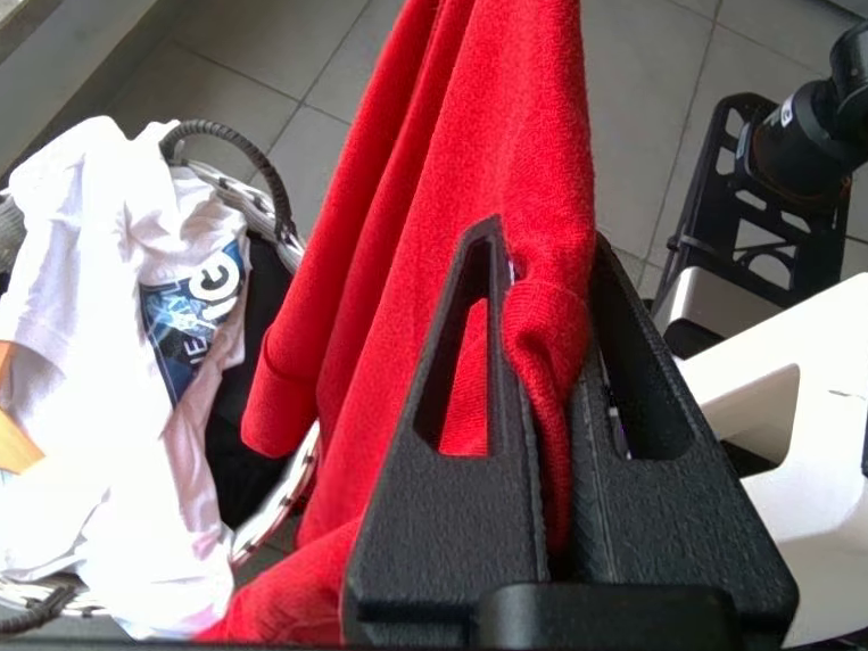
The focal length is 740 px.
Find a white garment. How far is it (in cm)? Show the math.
Pixel: (133, 248)
Opposite edges: (92, 592), (113, 121)
Size in the image = sqrt((113 - 92)^2 + (592 - 121)^2) = 471 px
Real size ≈ 40.0 cm
Depth = focal length * real size / size in the image = 740 * 40.0 / 471 = 62.8 cm
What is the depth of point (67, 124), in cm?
101.8
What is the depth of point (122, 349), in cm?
61.7
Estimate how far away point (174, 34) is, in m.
1.166
